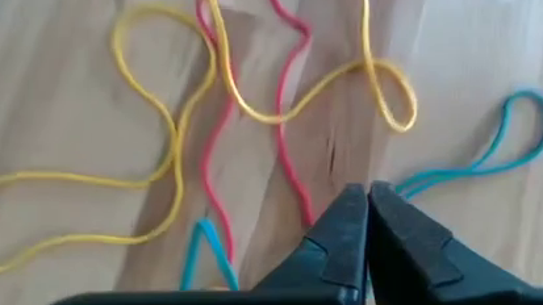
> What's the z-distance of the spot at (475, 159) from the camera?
18.1 cm
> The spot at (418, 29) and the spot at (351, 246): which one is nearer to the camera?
the spot at (351, 246)
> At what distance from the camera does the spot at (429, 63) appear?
18.4 cm
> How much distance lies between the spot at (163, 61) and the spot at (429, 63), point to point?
11.5 cm
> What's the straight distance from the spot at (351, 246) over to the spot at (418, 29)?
14.6 cm
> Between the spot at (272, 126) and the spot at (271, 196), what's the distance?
2.9 cm
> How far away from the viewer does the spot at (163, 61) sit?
17.9 cm
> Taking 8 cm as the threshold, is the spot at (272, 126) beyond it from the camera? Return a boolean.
true
